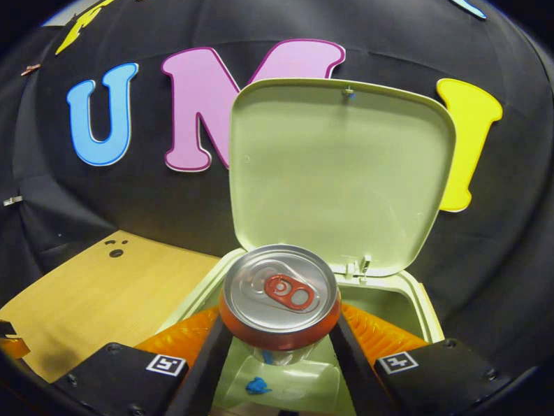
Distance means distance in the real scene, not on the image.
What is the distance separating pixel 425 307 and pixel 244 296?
0.528ft

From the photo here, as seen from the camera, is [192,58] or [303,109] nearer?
[303,109]

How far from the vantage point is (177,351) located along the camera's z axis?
0.07 metres

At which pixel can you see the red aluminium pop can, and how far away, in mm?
[279, 301], 95 mm

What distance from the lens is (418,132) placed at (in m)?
0.14

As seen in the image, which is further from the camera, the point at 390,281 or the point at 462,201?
the point at 462,201

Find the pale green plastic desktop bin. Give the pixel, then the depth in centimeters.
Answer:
(421, 305), 14.7 centimeters

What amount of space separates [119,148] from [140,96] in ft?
0.55

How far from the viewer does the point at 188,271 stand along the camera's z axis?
60.0cm

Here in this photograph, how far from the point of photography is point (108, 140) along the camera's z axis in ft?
1.46

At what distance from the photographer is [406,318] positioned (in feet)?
0.51

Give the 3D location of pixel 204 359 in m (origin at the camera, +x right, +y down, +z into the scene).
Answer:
(-0.031, 0.073, 0.071)

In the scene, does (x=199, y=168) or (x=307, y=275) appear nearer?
(x=307, y=275)

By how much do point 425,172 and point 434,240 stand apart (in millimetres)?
359

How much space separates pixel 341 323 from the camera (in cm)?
10.7

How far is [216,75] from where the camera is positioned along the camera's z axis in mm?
336

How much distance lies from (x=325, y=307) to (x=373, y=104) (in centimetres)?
16.3

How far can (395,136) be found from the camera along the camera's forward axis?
0.15 metres

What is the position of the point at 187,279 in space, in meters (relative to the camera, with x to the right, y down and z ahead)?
(-0.251, 0.226, 0.567)
